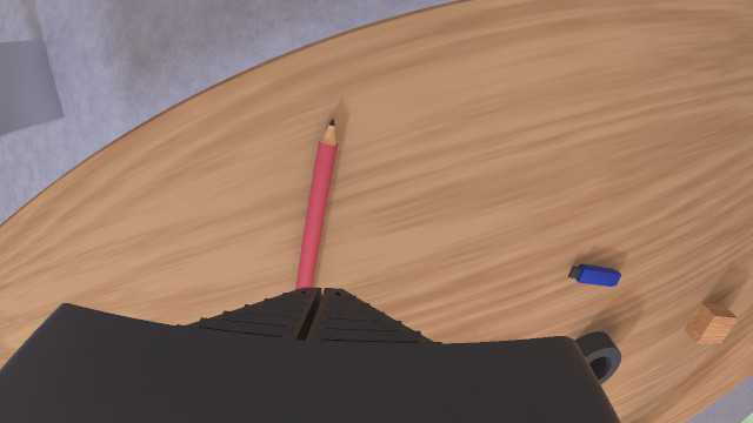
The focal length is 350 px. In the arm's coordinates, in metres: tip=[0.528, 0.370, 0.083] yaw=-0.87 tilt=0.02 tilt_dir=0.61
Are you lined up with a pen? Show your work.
Pen: pixel (317, 206)
Where the gripper would land: (345, 204)
Offset right in the picture ≈ -0.013 m
Offset up in the picture ≈ 0.002 m
Picture right, in the arm's axes = (cos(yaw), sin(yaw)) = (cos(-0.87), sin(-0.87)) = (0.645, -0.764)
Picture up, in the arm's axes = (-sin(yaw), cos(yaw)) = (0.764, 0.645)
Move = offset right * picture right + offset up * picture up = -0.013 * (0.645, -0.764) + 0.002 * (0.764, 0.645) = (-0.007, 0.011) m
Target = tip + move = (0.528, 0.370) + (-0.007, 0.011) = (0.521, 0.381) m
Distance to move = sqrt((-0.007)^2 + 0.011^2) = 0.013 m
Lined up (within 0.02 m)? 0.013 < 0.02, so yes
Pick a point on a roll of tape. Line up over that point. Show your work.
Roll of tape: pixel (600, 348)
Where the gripper would land: (345, 204)
Offset right in the picture ≈ 0.179 m
Offset up in the picture ≈ -0.098 m
Picture right, in the arm's axes = (cos(yaw), sin(yaw)) = (cos(-0.87), sin(-0.87)) = (0.645, -0.764)
Picture up, in the arm's axes = (-sin(yaw), cos(yaw)) = (0.764, 0.645)
Move = offset right * picture right + offset up * picture up = 0.179 * (0.645, -0.764) + (-0.098) * (0.764, 0.645) = (0.041, -0.200) m
Target = tip + move = (0.528, 0.370) + (0.041, -0.200) = (0.569, 0.170) m
Distance to move = sqrt(0.041^2 + (-0.200)^2) = 0.204 m
Already lined up (within 0.02 m)? 0.204 >= 0.02, so no
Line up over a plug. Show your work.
Plug: pixel (594, 275)
Where the gripper would land: (345, 204)
Offset right in the picture ≈ 0.156 m
Offset up in the picture ≈ -0.041 m
Picture right, in the arm's axes = (cos(yaw), sin(yaw)) = (cos(-0.87), sin(-0.87)) = (0.645, -0.764)
Picture up, in the arm's axes = (-sin(yaw), cos(yaw)) = (0.764, 0.645)
Move = offset right * picture right + offset up * picture up = 0.156 * (0.645, -0.764) + (-0.041) * (0.764, 0.645) = (0.069, -0.146) m
Target = tip + move = (0.528, 0.370) + (0.069, -0.146) = (0.597, 0.224) m
Distance to move = sqrt(0.069^2 + (-0.146)^2) = 0.161 m
Already lined up (within 0.02 m)? 0.161 >= 0.02, so no
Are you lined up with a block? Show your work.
Block: pixel (710, 324)
Where the gripper would land: (345, 204)
Offset right in the picture ≈ 0.311 m
Offset up in the picture ≈ -0.095 m
Picture right, in the arm's axes = (cos(yaw), sin(yaw)) = (cos(-0.87), sin(-0.87)) = (0.645, -0.764)
Picture up, in the arm's axes = (-sin(yaw), cos(yaw)) = (0.764, 0.645)
Move = offset right * picture right + offset up * picture up = 0.311 * (0.645, -0.764) + (-0.095) * (0.764, 0.645) = (0.128, -0.299) m
Target = tip + move = (0.528, 0.370) + (0.128, -0.299) = (0.656, 0.071) m
Distance to move = sqrt(0.128^2 + (-0.299)^2) = 0.325 m
Lined up (within 0.02 m)? 0.325 >= 0.02, so no
